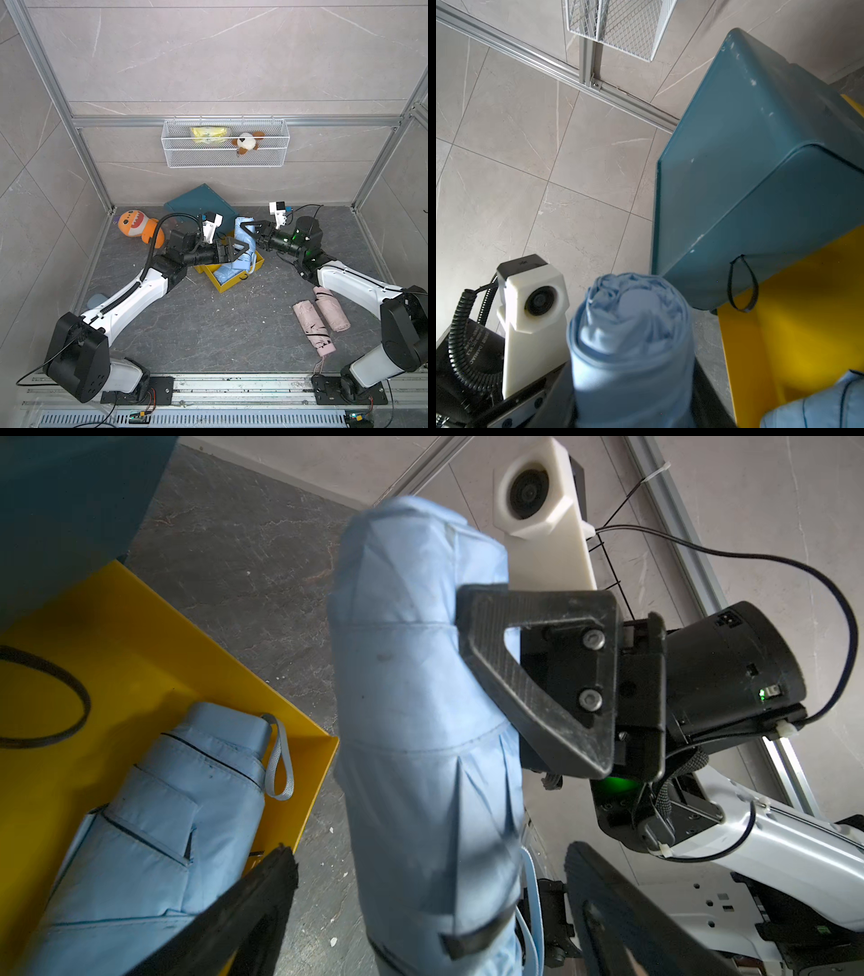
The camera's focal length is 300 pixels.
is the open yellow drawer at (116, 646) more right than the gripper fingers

nope

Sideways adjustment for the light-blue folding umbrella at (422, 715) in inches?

left 0.1

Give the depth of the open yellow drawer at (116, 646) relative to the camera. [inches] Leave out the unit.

7.5

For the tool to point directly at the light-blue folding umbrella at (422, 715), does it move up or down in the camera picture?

up

